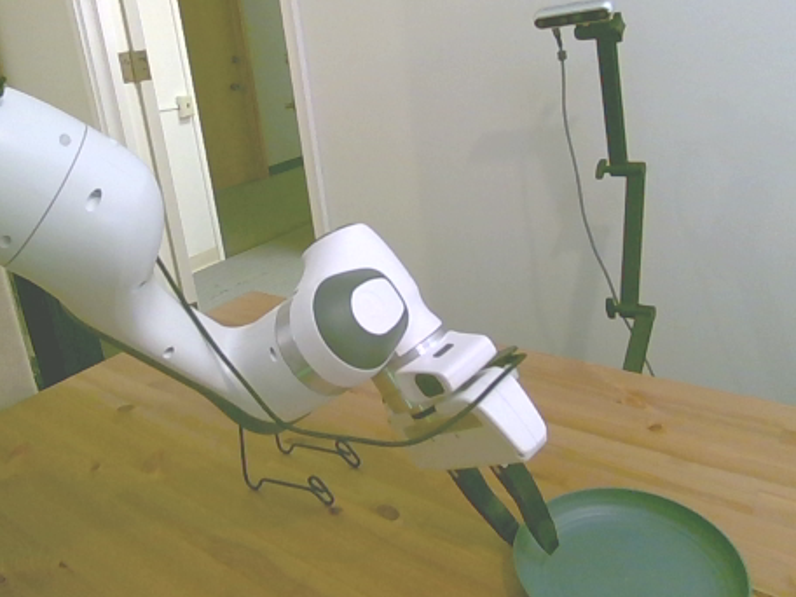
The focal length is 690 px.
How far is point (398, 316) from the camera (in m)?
0.584
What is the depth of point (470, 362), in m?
0.586
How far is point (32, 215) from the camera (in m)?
0.421
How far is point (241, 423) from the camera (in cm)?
60.9
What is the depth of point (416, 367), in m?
0.614
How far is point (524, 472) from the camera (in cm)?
61.5
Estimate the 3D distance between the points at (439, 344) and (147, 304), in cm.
25.9
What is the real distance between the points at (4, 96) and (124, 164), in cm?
8.2
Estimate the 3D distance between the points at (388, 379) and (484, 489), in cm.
15.6
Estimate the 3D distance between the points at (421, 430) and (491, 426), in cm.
11.8
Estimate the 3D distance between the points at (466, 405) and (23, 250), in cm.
37.1
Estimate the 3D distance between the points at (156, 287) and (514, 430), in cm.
31.5
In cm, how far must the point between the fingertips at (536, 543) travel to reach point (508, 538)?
2.9
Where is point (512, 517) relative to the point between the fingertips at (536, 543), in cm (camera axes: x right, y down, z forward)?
-1.6, -1.2, 2.8
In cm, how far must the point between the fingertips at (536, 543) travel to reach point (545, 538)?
4.0
